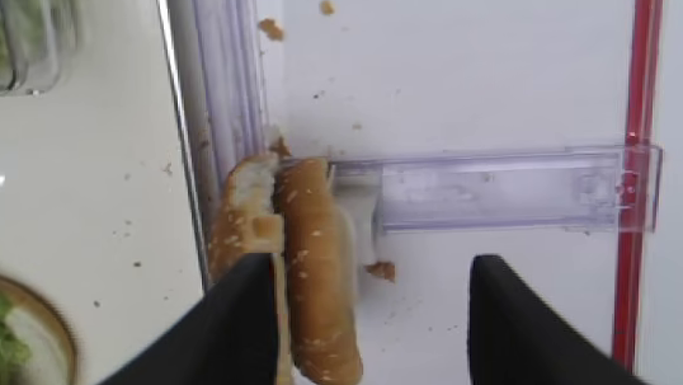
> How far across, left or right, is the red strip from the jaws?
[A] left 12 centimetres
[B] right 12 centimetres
[B]
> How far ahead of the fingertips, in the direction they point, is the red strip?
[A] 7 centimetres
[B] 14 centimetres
[B]
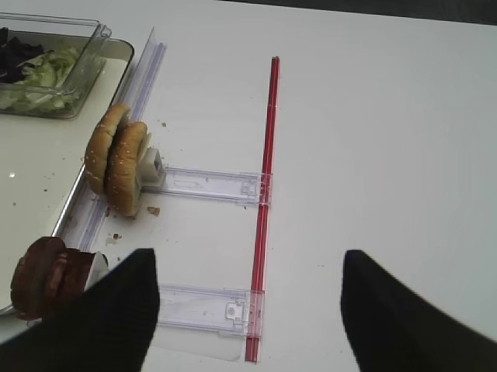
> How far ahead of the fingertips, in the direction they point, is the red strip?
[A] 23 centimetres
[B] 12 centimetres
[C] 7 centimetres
[A]
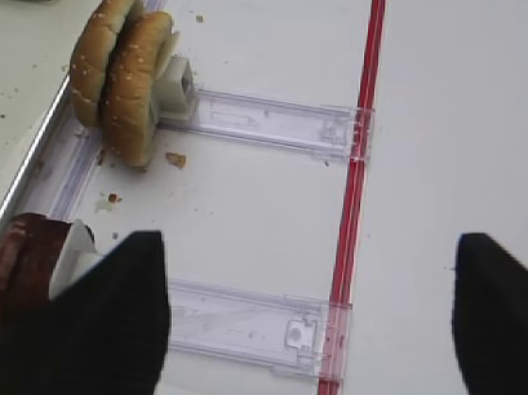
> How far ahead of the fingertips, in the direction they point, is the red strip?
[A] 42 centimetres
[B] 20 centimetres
[B]
